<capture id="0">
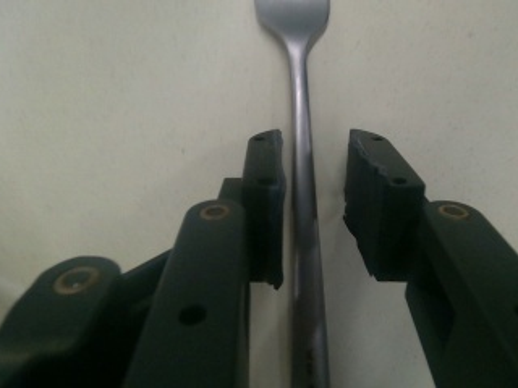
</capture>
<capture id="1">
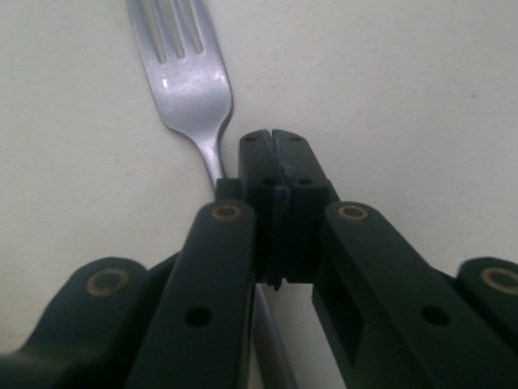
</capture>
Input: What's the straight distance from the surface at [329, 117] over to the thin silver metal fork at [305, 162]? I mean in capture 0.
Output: 0.018 m
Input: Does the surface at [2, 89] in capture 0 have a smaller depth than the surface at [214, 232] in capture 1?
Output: no
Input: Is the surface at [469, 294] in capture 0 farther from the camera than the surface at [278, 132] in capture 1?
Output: no
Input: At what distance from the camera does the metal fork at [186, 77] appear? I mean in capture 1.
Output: 0.108 m
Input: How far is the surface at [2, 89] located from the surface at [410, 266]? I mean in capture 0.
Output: 0.125 m
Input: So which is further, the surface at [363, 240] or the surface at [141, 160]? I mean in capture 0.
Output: the surface at [141, 160]
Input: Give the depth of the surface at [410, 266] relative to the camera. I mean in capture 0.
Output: 0.080 m
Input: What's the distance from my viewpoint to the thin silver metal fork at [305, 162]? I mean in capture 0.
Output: 0.108 m
